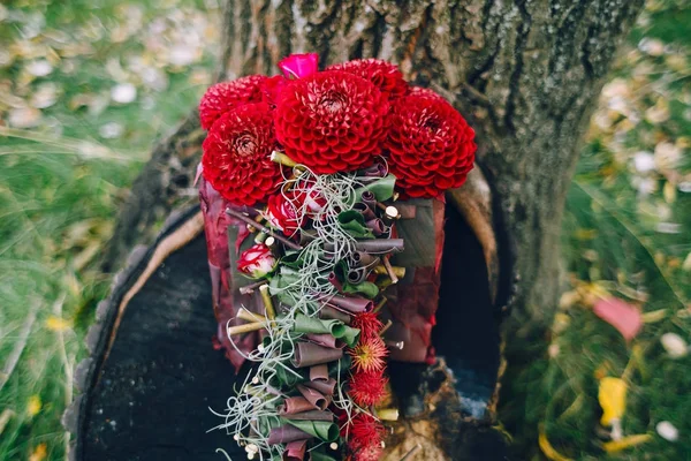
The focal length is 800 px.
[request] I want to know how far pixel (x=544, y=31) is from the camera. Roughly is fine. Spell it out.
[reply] Eighty-three centimetres
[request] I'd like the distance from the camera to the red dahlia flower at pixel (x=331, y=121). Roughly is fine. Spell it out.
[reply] Sixty-nine centimetres
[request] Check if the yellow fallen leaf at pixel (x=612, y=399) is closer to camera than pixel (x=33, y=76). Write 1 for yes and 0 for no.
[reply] 1
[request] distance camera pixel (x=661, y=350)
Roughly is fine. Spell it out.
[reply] One hundred five centimetres
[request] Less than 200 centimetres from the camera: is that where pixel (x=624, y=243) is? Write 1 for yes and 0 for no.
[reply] 1
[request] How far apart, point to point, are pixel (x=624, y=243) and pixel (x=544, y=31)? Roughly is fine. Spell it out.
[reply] Forty-seven centimetres
